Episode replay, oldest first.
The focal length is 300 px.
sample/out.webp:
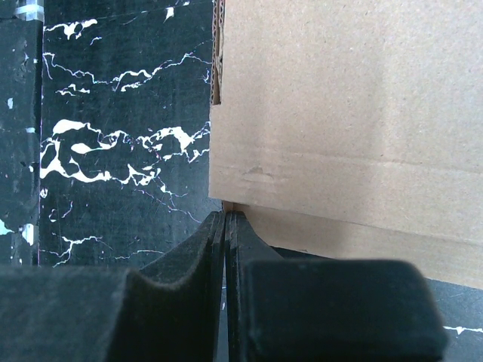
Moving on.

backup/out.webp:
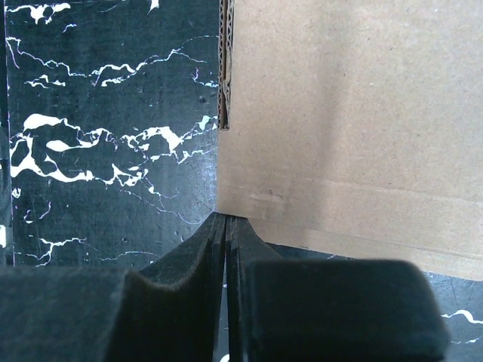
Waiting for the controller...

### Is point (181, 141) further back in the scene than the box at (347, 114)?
Yep

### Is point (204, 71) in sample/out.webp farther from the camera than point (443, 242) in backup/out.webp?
Yep

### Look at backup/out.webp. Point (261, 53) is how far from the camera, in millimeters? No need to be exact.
107 millimetres

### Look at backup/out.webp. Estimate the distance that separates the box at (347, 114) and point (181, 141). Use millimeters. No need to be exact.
90 millimetres

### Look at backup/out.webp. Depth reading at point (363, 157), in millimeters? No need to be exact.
112 millimetres

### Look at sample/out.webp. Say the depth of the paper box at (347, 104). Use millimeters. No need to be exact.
105 millimetres

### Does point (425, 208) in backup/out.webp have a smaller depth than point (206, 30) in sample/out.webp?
Yep

